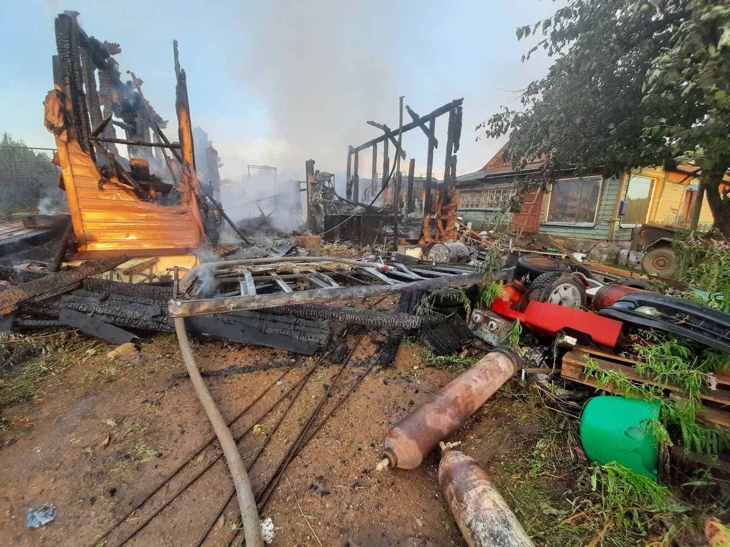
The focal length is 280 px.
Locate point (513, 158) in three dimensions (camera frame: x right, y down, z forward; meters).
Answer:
(3.06, -2.37, 5.88)

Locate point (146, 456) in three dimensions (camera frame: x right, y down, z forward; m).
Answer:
(-1.67, 1.40, 2.17)

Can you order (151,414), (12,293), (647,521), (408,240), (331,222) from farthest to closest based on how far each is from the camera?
(331,222) → (408,240) → (12,293) → (151,414) → (647,521)

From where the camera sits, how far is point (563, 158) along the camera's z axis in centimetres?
521

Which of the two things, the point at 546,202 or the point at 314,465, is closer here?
the point at 314,465

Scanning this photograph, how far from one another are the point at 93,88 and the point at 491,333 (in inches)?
482

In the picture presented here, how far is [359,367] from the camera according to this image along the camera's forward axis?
3.49 meters

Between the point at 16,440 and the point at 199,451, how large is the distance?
4.72ft

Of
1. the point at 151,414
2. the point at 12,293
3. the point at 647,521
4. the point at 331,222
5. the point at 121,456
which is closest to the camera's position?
the point at 647,521

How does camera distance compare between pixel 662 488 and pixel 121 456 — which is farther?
pixel 121 456

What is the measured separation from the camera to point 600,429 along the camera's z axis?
6.64 feet

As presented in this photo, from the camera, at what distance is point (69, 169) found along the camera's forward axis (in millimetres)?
4434

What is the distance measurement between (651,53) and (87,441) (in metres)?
7.83

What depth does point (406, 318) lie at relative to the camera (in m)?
3.70

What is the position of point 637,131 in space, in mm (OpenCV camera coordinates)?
(4349, -2269, 4543)

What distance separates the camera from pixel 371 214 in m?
11.0

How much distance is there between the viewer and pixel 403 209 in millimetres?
11398

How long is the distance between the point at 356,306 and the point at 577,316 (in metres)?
3.21

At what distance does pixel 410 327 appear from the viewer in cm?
378

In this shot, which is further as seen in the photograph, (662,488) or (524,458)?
(524,458)

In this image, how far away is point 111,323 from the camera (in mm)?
3693

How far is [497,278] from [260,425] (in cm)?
343

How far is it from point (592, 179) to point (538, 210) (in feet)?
7.15
